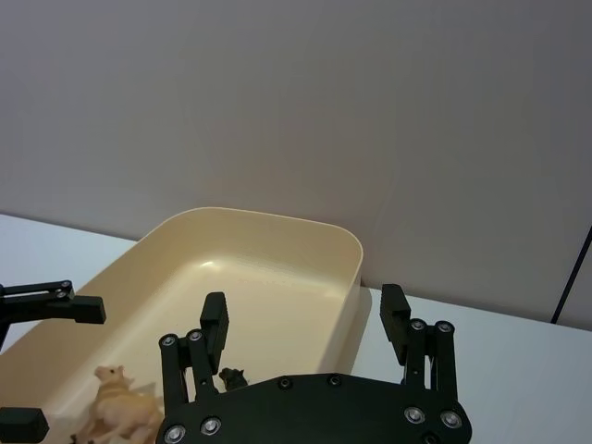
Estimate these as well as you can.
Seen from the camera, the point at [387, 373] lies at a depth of 0.331m.
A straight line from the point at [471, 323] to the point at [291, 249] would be 0.201m long.
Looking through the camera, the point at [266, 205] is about 0.414m away.
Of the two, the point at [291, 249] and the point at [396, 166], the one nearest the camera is the point at [396, 166].
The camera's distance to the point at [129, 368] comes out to 0.366m.
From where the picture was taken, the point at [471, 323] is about 0.362m away.
